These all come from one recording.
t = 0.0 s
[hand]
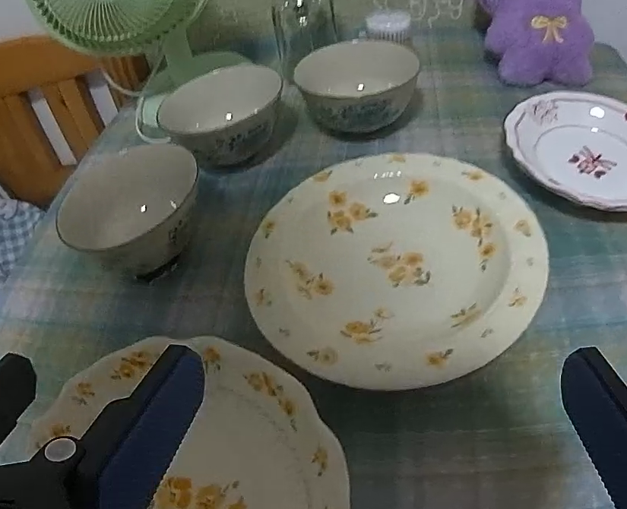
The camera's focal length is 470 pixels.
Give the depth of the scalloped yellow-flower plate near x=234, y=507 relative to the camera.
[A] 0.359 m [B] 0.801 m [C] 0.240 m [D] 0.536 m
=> [C]
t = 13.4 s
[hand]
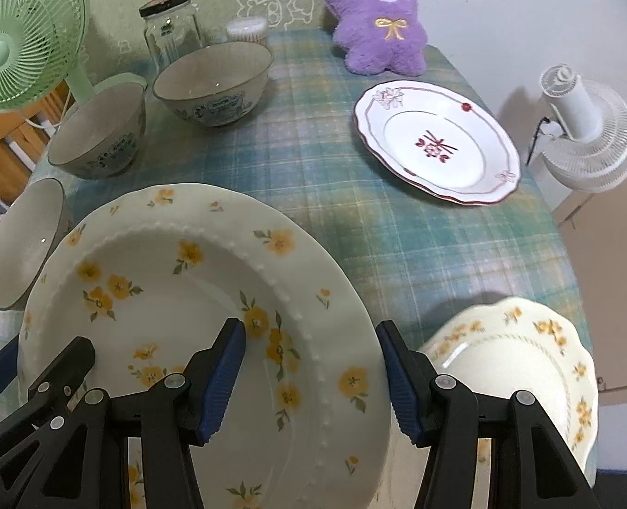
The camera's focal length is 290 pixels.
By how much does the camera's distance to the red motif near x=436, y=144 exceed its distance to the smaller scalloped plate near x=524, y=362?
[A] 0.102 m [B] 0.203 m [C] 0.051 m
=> [A]
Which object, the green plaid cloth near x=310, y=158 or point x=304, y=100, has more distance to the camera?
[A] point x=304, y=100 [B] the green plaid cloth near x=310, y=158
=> [A]
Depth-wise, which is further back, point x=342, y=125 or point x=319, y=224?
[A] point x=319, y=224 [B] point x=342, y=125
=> [B]
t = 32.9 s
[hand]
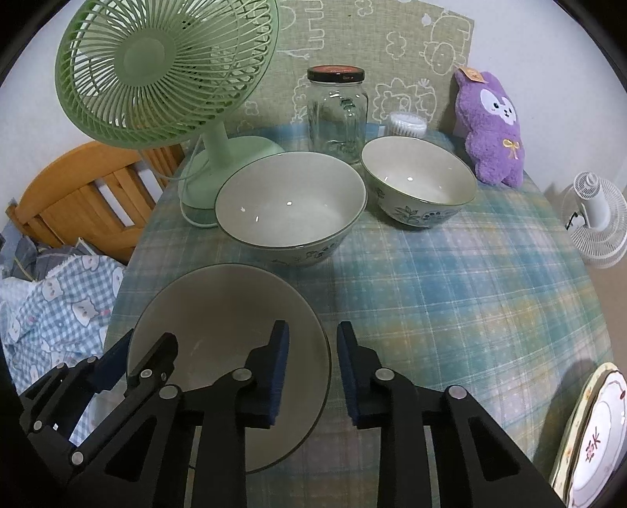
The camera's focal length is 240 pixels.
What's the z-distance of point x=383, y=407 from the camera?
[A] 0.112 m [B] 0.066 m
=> [B]
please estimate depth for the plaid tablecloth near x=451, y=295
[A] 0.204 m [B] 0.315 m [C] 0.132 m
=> [A]
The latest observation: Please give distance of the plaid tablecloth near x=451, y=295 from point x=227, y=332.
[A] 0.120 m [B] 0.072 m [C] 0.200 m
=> [C]
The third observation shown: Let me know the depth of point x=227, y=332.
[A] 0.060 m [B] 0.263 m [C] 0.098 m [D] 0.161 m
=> [D]
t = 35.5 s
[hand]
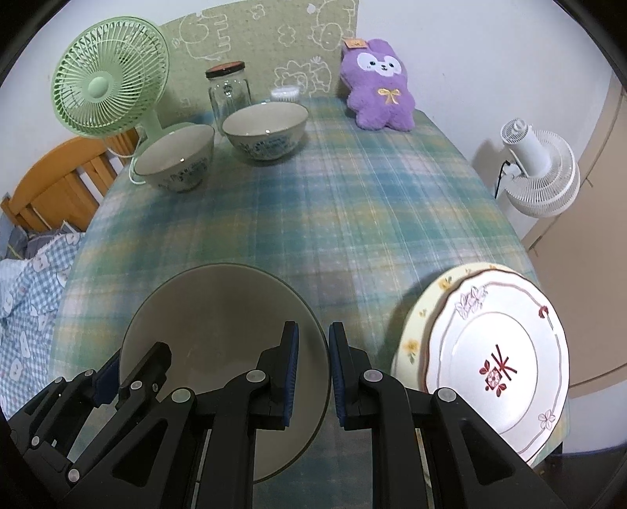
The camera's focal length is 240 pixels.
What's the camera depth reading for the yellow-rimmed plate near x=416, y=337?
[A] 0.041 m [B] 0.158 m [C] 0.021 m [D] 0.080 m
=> [B]
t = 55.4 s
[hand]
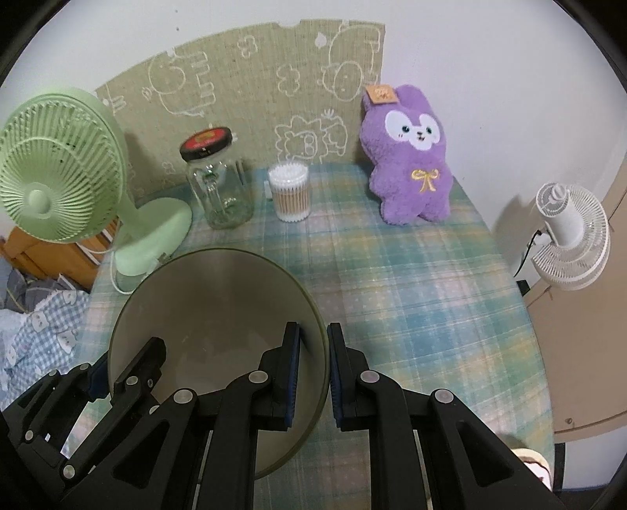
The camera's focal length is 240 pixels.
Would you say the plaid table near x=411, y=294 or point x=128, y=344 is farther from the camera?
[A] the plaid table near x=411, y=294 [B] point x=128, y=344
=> [A]
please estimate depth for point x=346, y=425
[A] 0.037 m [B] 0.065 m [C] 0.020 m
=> [B]
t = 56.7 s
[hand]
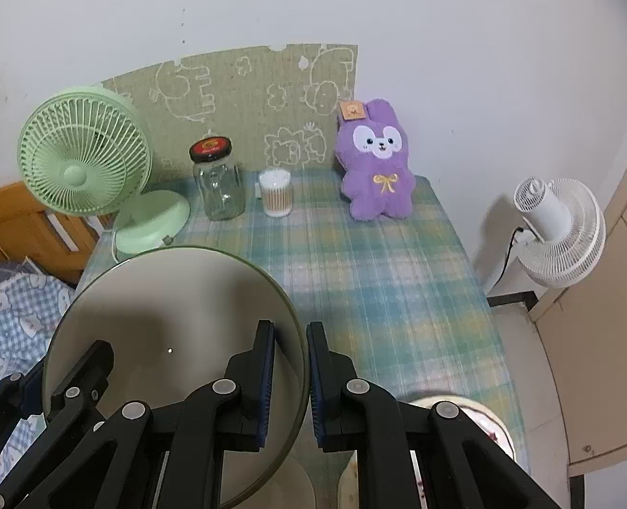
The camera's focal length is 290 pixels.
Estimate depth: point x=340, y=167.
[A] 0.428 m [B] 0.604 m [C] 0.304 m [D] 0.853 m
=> [B]
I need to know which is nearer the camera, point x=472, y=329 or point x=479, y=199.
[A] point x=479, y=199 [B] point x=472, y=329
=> [B]
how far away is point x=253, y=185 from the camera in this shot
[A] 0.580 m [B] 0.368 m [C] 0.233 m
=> [A]
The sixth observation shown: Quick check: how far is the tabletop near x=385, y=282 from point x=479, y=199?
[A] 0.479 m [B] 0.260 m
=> [A]
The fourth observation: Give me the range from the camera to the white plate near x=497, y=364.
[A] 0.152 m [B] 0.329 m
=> [A]
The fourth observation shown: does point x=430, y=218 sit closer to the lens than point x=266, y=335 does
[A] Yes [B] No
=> [B]
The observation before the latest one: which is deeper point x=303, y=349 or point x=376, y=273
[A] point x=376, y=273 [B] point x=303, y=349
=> [A]
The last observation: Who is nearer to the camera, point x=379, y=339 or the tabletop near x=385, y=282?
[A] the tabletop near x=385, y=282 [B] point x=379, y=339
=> [B]
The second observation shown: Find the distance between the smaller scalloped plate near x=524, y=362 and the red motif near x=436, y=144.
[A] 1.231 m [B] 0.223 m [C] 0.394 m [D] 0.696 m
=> [B]
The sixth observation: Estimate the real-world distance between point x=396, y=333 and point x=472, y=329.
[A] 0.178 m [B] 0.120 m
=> [B]
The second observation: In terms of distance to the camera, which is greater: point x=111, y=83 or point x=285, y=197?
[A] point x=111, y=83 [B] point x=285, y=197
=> [A]
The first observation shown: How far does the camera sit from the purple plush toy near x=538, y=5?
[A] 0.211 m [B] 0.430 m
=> [B]
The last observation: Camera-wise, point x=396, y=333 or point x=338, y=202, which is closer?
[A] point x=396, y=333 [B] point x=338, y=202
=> [A]
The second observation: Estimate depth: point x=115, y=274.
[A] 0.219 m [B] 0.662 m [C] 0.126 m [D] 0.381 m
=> [C]
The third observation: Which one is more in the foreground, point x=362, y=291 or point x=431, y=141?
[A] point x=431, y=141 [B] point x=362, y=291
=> [B]
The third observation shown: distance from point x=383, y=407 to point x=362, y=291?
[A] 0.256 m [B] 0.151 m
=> [B]
